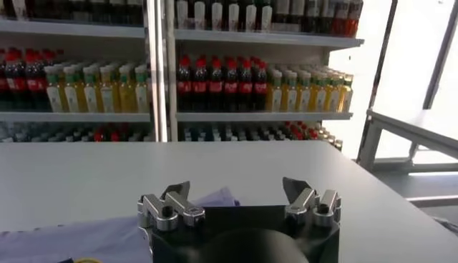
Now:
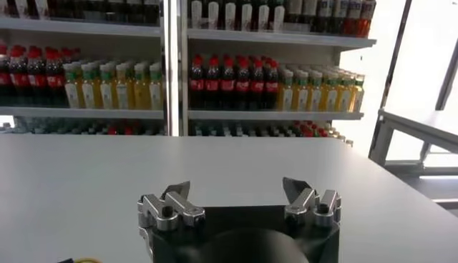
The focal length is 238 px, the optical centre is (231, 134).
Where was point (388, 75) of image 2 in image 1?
[376, 75]
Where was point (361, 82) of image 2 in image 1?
[350, 82]
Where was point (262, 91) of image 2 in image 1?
[251, 92]
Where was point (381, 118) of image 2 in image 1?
[369, 118]
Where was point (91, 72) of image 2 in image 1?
[74, 75]
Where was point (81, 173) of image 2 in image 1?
[55, 184]
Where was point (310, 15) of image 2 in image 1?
[298, 15]
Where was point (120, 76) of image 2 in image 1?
[105, 78]
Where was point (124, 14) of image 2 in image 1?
[106, 15]
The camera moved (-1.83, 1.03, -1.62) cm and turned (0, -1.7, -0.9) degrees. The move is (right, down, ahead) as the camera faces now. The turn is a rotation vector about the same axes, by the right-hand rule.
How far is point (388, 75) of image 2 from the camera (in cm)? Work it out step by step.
Match in image 1: (376, 75)
Lens distortion: small
Corrected for the turn = (376, 75) rotated by (0, 1.7, 0.9) degrees = (387, 76)
Shift in x = 387 - 388 = -1 px, too small to triangulate
Depth ≈ 106.0 cm
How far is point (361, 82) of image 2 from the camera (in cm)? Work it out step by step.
Match in image 1: (350, 82)
Lens distortion: small
Corrected for the turn = (350, 82) rotated by (0, 1.7, 0.9) degrees = (360, 83)
Shift in x = 360 - 361 = -1 px, too small to triangulate
Depth ≈ 115.7 cm
